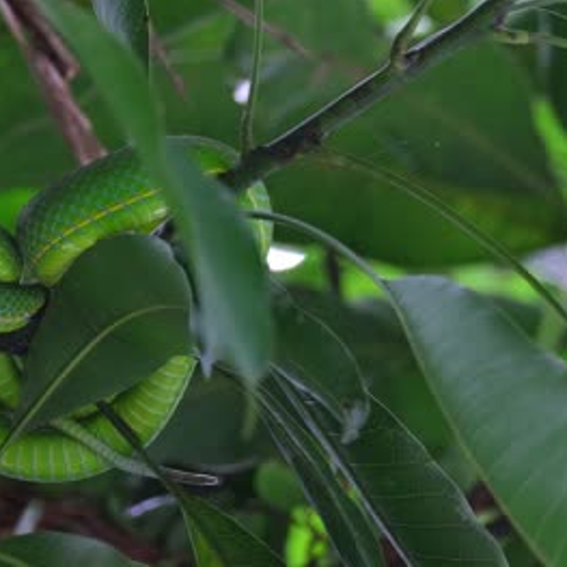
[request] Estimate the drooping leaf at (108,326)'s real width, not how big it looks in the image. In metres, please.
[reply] 0.046 m
